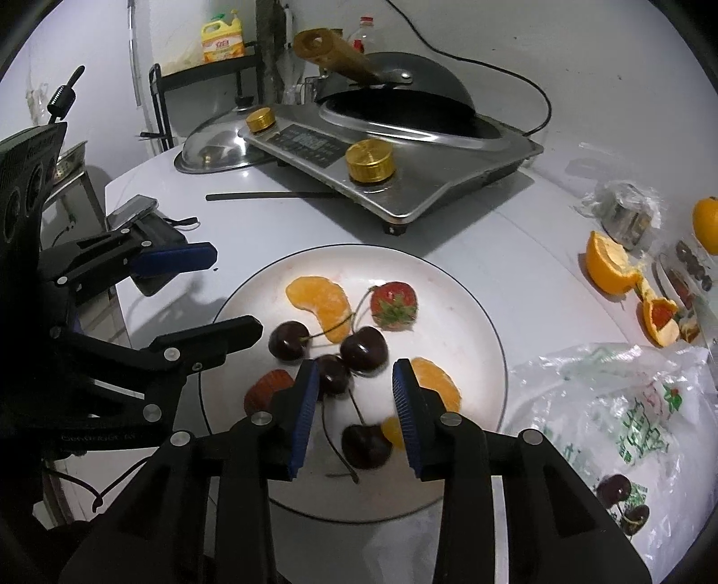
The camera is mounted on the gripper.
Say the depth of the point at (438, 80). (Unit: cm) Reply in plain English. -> In camera coordinates, the point at (438, 80) has a depth of 32 centimeters.
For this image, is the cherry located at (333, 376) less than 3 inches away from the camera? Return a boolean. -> false
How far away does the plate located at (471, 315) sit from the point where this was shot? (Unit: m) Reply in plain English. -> The depth of the plate located at (471, 315) is 0.18 meters.
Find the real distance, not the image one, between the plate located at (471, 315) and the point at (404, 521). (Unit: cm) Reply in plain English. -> The 3D distance between the plate located at (471, 315) and the point at (404, 521) comes to 14 centimeters.
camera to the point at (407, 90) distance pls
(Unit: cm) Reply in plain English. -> The distance from the camera to the point at (407, 90) is 31 centimeters.
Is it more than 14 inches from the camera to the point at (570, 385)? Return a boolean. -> false
